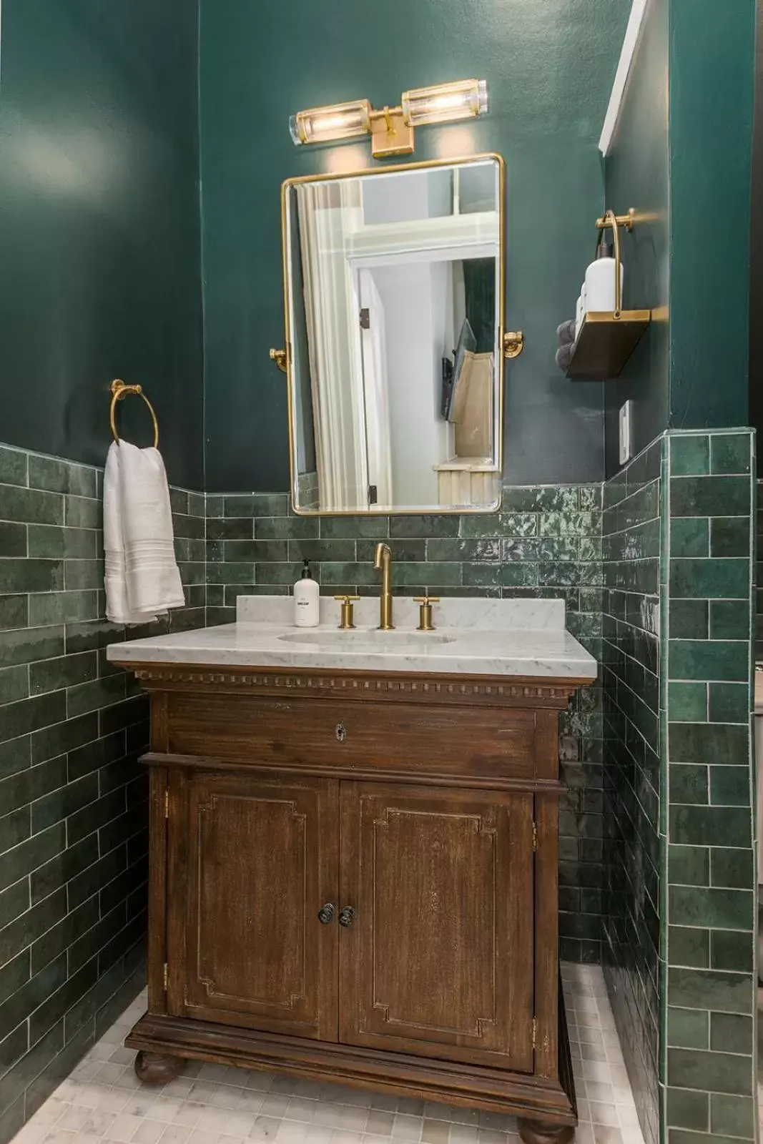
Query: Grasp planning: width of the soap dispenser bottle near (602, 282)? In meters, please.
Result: 0.07 m.
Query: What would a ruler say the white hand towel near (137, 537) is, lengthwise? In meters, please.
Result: 0.38 m.
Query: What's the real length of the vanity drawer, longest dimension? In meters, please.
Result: 0.67 m.
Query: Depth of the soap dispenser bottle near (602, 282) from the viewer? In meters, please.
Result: 1.52 m.
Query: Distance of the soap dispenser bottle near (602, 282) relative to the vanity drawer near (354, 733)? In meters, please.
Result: 1.00 m.
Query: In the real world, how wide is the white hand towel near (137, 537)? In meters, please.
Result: 0.14 m.
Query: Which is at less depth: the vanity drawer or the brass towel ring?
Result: The vanity drawer.
